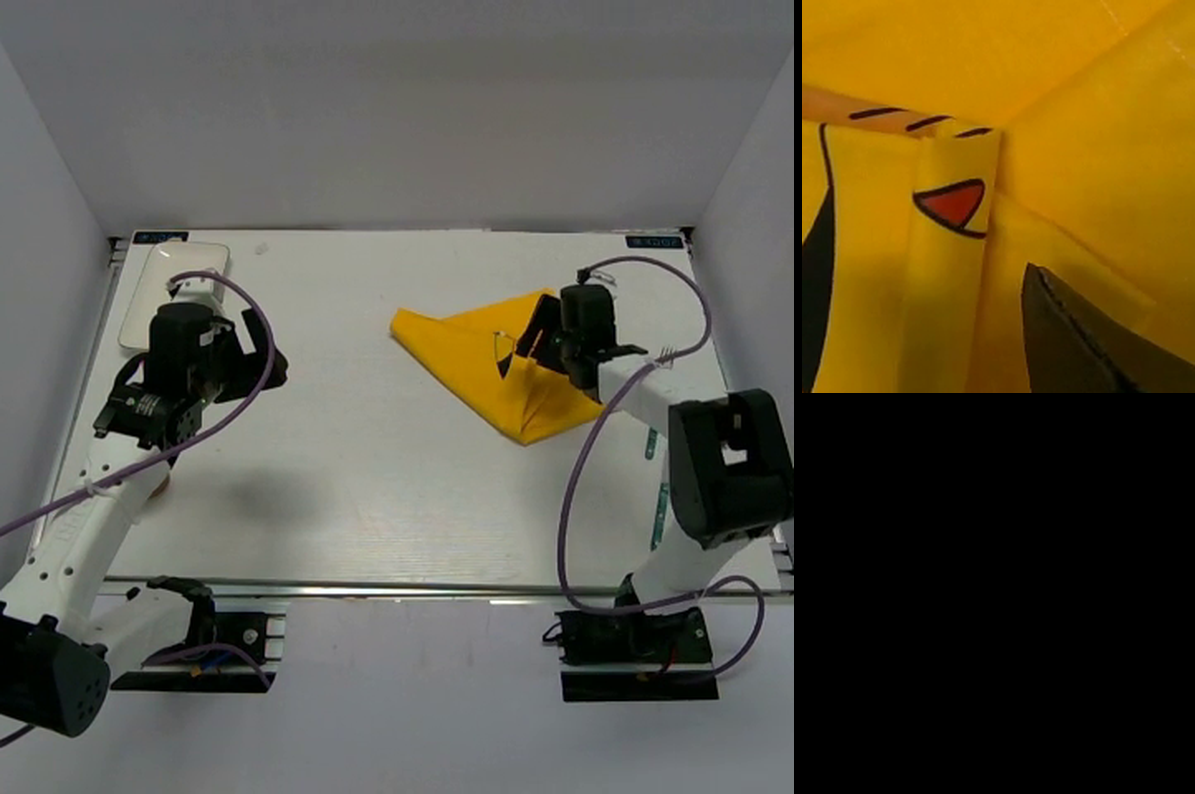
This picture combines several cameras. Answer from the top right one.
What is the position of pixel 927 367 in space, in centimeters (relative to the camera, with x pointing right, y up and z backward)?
(-1.9, -4.6, -17.7)

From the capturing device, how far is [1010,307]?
18.2 centimetres

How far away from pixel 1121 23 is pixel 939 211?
0.226 feet

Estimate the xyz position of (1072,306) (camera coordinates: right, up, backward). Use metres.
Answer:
(0.013, -0.020, -0.121)

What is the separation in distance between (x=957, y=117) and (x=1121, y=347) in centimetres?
10.2

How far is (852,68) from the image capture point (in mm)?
194

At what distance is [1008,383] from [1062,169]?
0.200 feet

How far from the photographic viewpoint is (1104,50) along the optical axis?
0.591 feet

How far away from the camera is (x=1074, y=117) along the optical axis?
182mm

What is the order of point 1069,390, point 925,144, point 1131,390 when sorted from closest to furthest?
point 1131,390, point 1069,390, point 925,144

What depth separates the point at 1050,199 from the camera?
0.185 meters

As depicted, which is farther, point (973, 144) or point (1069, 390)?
point (973, 144)

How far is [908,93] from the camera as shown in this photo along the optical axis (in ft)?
0.625

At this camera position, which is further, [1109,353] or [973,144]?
[973,144]

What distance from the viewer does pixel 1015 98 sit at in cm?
18.5

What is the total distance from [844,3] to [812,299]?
8.8 cm

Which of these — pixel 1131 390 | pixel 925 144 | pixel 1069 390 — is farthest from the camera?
pixel 925 144

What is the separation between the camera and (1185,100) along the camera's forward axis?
0.177 metres

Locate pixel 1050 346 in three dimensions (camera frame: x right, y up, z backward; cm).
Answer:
(0.9, -2.8, -12.3)

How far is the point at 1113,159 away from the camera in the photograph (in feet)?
0.595

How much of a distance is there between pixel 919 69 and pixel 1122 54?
56 millimetres

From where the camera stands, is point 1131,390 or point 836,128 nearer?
point 1131,390
